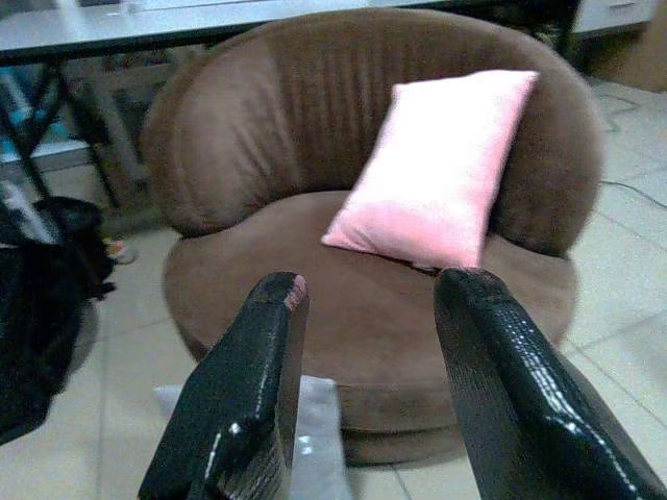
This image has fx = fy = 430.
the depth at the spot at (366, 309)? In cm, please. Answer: 66.4
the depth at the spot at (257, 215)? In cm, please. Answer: 92.7
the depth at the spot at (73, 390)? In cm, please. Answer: 105.1
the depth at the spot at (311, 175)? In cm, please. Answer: 98.9
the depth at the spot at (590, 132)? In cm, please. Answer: 71.2
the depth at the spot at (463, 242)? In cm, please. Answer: 65.4
